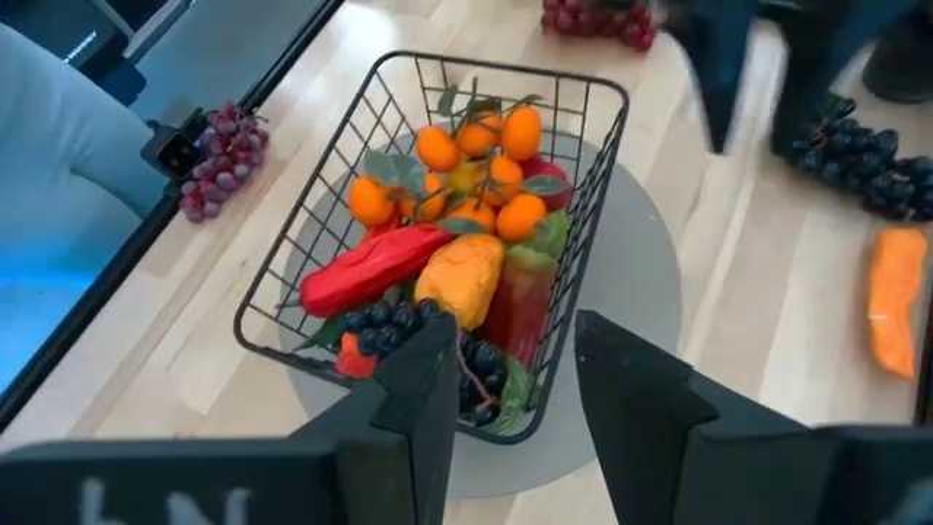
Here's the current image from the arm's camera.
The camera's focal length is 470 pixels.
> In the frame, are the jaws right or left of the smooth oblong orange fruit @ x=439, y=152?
right
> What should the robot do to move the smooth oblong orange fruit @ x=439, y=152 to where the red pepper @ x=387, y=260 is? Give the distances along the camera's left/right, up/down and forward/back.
left: 2in, then down: 4in, then back: 2in
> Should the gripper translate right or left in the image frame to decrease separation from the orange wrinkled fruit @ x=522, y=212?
right
